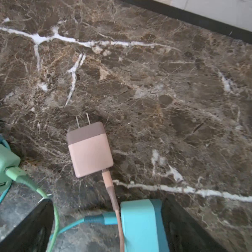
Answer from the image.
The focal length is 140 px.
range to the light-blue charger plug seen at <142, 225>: 0.132 meters.
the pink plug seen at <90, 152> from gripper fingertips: 0.058 meters.
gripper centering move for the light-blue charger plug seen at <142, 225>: 0.033 meters right and 0.051 meters down.
